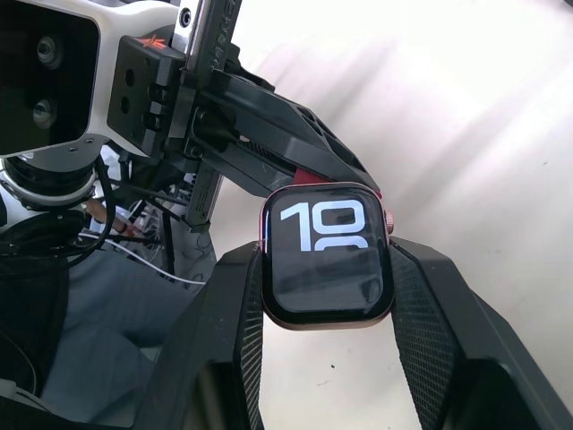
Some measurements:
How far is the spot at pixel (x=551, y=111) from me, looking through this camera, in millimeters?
Somewhere near 144 mm.

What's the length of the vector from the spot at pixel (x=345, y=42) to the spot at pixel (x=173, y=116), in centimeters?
Estimated: 19.8 cm.

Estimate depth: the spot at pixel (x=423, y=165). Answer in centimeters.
Maybe 17.9 cm.

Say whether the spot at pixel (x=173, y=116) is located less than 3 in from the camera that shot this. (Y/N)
N

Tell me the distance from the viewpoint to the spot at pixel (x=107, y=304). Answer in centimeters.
65.1 cm, roughly.

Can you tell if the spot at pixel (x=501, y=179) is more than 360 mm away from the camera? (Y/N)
N

